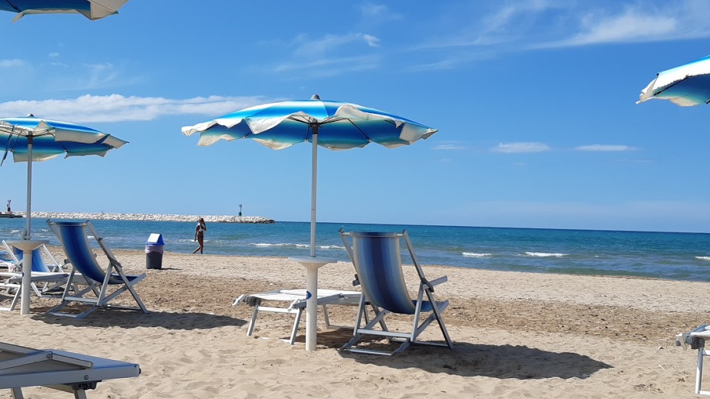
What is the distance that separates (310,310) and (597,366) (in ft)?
7.42

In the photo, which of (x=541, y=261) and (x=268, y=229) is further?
(x=268, y=229)

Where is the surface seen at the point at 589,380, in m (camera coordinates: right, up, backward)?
(1.58, -1.22, -4.90)

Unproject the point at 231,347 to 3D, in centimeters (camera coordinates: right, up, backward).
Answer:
(-101, -121, -574)

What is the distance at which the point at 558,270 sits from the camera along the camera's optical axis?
76.5 feet

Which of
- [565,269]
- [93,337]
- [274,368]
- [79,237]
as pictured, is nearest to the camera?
[274,368]

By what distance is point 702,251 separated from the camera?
4119 cm

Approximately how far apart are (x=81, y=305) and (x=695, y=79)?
22.3ft

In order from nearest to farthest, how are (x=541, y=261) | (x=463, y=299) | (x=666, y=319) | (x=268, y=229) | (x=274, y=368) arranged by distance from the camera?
1. (x=274, y=368)
2. (x=666, y=319)
3. (x=463, y=299)
4. (x=541, y=261)
5. (x=268, y=229)

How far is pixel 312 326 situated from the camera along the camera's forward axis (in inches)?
230

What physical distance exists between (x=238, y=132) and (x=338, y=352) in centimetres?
239

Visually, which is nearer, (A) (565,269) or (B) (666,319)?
(B) (666,319)

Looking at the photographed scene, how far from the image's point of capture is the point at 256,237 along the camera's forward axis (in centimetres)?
5041

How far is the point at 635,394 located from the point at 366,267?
208cm

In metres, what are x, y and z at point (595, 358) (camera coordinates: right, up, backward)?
(1.91, -1.27, -5.77)

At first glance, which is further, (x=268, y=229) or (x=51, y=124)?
(x=268, y=229)

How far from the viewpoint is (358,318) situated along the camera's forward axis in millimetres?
5864

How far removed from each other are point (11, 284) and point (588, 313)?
23.6 ft

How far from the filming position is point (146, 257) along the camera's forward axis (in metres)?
15.6

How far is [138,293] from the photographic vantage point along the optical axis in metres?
10.0

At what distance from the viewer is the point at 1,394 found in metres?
3.92

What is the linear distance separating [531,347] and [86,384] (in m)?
4.29

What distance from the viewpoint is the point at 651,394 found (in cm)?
450
